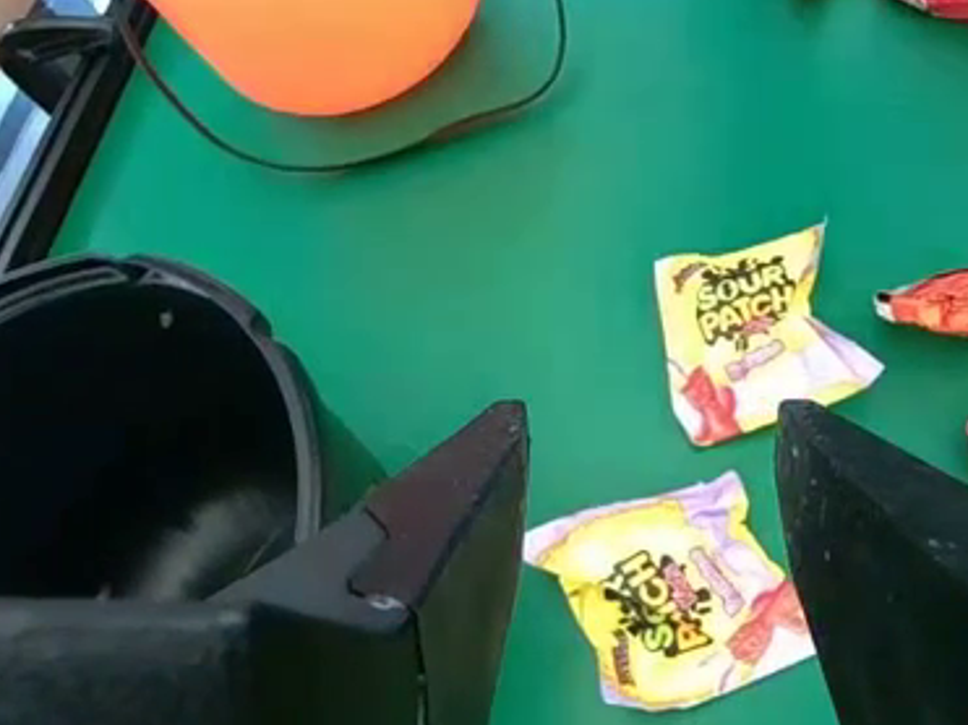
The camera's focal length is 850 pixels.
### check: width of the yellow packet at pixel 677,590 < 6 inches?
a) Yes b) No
a

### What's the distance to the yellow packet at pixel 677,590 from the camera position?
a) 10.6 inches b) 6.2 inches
a

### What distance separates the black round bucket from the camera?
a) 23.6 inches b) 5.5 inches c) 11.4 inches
c

